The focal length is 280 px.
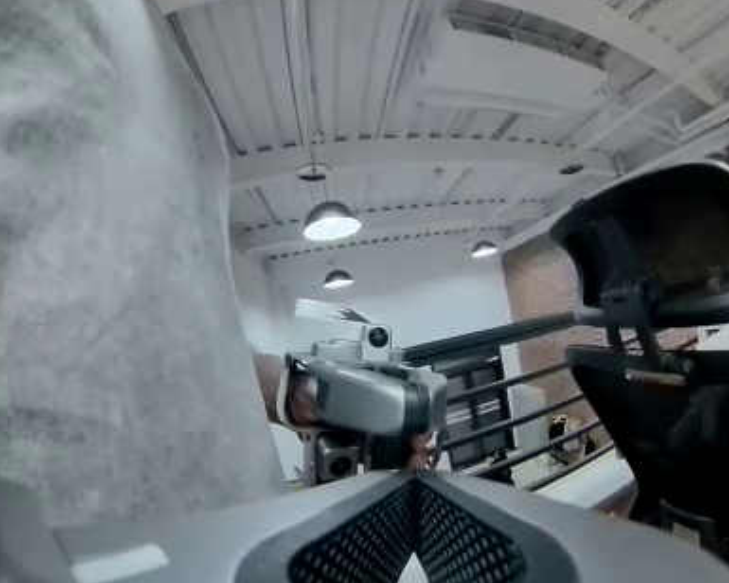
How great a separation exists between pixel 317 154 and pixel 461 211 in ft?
9.819

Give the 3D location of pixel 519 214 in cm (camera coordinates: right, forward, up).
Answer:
(291.6, 496.8, 155.9)

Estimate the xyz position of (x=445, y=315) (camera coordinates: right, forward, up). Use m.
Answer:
(1.807, 6.180, -0.510)

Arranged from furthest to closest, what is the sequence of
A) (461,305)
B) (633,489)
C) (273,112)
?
(461,305)
(273,112)
(633,489)

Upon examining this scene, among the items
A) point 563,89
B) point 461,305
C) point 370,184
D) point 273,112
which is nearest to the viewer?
point 563,89

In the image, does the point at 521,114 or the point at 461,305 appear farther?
the point at 461,305

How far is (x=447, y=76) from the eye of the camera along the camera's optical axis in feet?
5.605

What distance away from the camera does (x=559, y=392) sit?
16.591ft

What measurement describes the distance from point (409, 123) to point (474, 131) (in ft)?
2.463

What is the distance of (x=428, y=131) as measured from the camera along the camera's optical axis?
2.795m

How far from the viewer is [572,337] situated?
4660mm

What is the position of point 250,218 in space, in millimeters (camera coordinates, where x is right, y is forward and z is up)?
(-1664, 4174, 1075)

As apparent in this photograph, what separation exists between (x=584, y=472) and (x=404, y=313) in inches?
203.30

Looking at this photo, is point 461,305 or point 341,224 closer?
point 341,224

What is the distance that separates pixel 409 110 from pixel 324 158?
3.011 ft

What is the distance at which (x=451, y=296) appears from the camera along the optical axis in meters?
6.232

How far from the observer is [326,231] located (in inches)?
102.57

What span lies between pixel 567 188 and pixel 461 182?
220.0cm

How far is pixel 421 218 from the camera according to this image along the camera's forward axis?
478.3 cm

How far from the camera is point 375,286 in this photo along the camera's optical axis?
242.23 inches

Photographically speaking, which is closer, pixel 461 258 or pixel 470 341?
pixel 470 341

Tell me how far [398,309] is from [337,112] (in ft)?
14.170

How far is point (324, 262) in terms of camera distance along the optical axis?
6.145m
